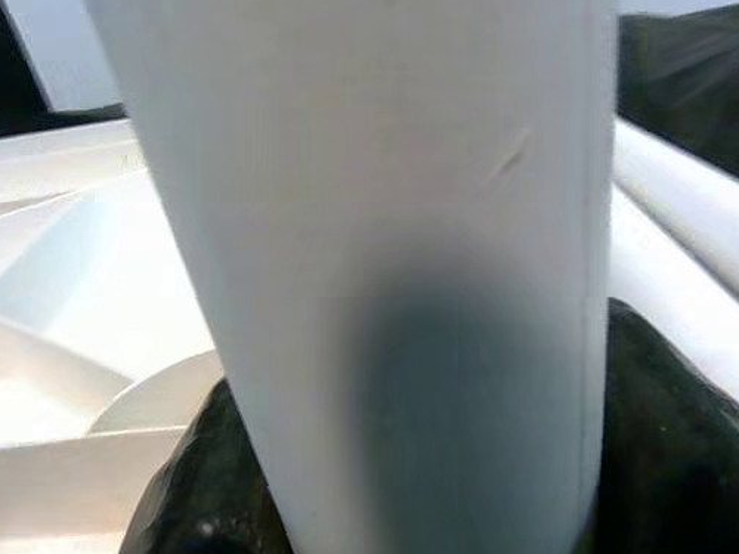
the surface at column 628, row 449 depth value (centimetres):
6
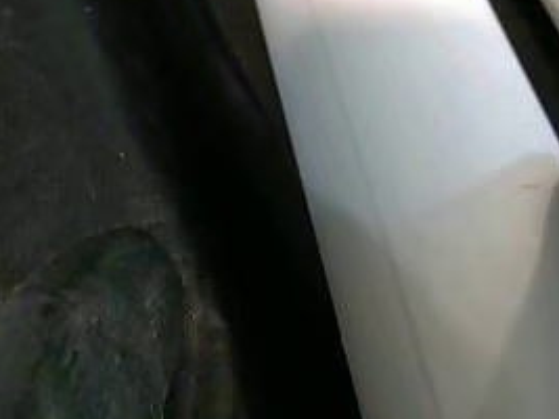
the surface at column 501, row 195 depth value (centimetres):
10
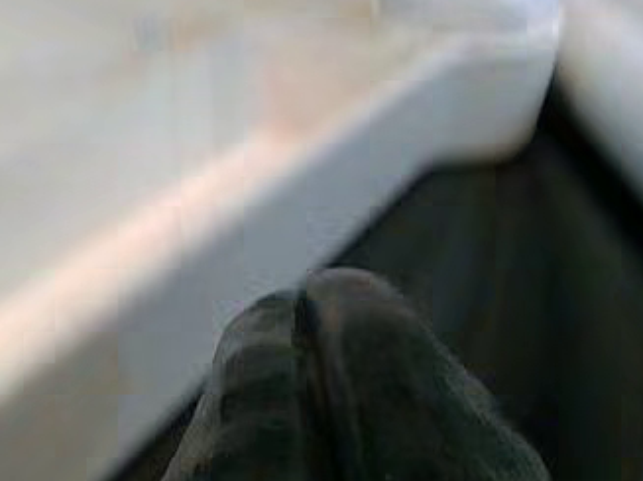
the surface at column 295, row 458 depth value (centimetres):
6
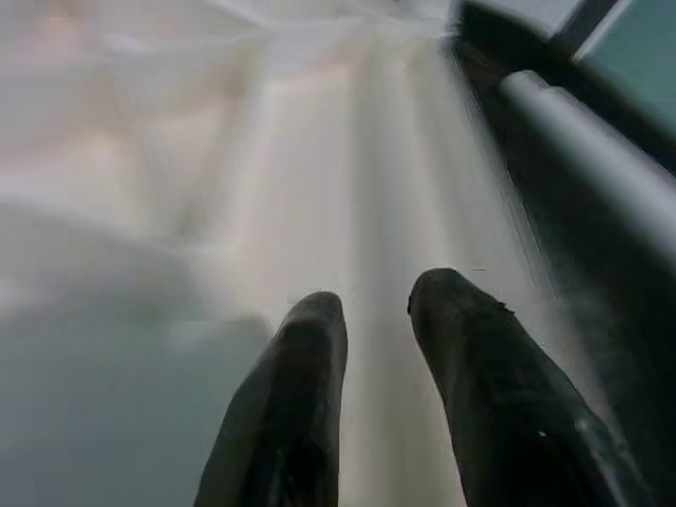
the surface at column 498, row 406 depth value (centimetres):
6
